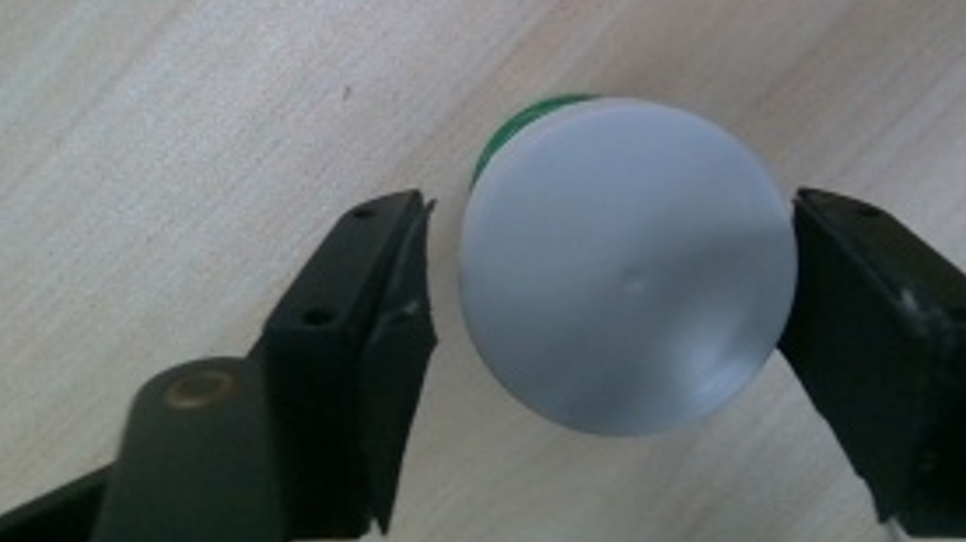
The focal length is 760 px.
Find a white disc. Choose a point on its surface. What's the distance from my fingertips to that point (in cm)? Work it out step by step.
Where the fingertips would meet: at (600, 250), depth ≈ 11.4 cm
White disc: at (631, 250), depth ≈ 7.7 cm
Forward = object depth − fingertip depth = 7.7 − 11.4 = -3.7 cm
Right of the fingertips ≈ 0.0 cm
Down from the fingertips ≈ -0.2 cm
Total distance = √(forward² + right² + down²) = √((-3.7)² + 0.0² + (-0.2)²) = 3.7 cm
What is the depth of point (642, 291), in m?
0.078
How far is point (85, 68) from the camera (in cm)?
13.1
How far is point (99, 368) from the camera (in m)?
0.140
